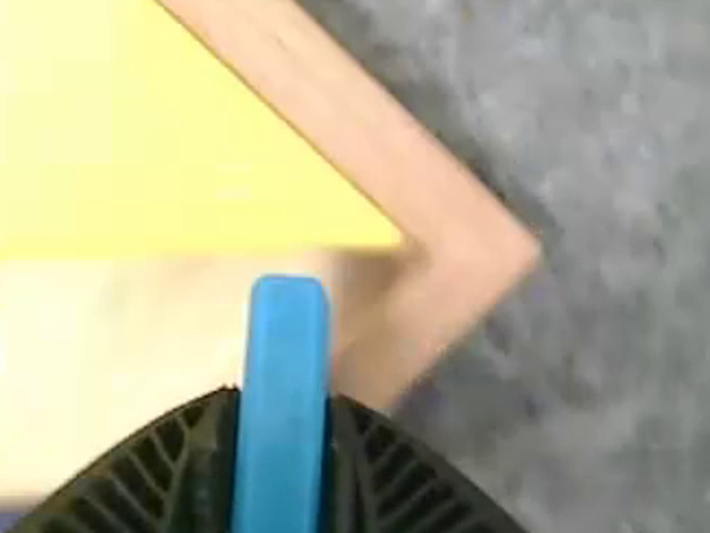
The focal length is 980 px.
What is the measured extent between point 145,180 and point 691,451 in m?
0.085

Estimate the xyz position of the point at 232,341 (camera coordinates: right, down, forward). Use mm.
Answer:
(-16, 10, 131)

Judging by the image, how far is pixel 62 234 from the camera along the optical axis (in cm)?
11.6

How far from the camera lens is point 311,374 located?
11.1cm

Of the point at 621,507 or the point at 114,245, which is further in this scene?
the point at 621,507

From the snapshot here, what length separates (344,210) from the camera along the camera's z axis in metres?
0.117

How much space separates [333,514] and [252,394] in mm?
16

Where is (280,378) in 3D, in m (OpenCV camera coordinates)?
(-0.008, 0.013, 0.111)

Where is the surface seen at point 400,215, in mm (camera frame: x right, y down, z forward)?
(6, -6, 118)

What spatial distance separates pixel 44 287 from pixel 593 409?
0.076m

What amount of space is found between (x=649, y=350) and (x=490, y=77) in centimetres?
4.4

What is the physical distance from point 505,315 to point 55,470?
65mm

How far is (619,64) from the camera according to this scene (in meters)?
0.125

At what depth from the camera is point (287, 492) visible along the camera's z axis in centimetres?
11.1

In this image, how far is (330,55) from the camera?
112 mm

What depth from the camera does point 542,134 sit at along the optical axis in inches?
5.00

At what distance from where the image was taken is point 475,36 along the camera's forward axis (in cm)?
12.3

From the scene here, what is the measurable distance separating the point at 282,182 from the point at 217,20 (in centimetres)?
2.0

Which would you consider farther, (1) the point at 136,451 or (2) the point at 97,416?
(2) the point at 97,416

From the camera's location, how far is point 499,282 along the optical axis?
12.1cm
